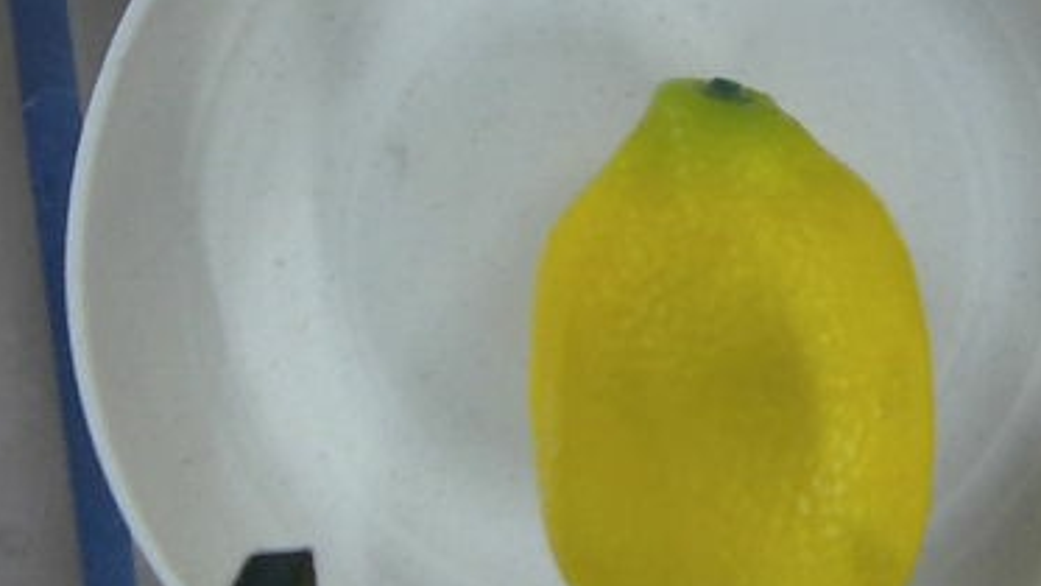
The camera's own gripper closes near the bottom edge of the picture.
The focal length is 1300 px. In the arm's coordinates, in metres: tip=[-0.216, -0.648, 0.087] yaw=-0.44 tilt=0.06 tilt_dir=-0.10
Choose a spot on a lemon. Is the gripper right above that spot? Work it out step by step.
Lemon: pixel (729, 364)
Spot straight below the gripper: (689, 521)
Offset right in the image ≈ 0.007 m
Offset up in the image ≈ 0.021 m
Image right, in the arm's axes = (cos(yaw), sin(yaw)) = (cos(-0.44), sin(-0.44)) = (0.905, -0.426)
Image up, in the arm's axes = (-sin(yaw), cos(yaw)) = (0.426, 0.905)
Move = offset right · image right + offset up · image up = 0.007 · (0.905, -0.426) + 0.021 · (0.426, 0.905) = (0.015, 0.016) m
New position = tip + move = (-0.216, -0.648) + (0.015, 0.016) = (-0.201, -0.632) m
Distance to move = √(0.015² + 0.016²) = 0.022 m
Lined up (within 0.02 m)? 0.022 ≥ 0.02, so no
